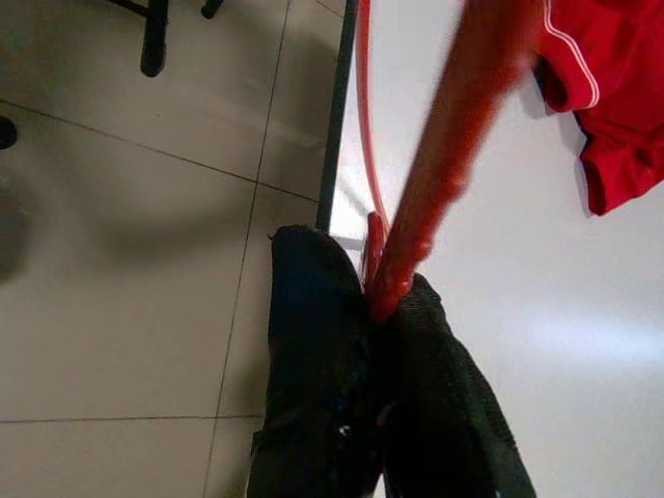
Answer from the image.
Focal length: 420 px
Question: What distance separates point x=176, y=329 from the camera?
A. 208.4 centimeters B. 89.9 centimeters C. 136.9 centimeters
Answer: B

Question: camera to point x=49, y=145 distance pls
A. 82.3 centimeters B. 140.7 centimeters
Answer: A

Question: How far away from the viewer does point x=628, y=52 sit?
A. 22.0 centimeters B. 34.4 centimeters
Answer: B

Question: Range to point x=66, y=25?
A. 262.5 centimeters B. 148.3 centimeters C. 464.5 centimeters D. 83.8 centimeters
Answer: D

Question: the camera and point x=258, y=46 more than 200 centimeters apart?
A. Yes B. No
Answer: B

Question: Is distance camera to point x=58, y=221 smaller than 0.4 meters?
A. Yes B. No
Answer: B

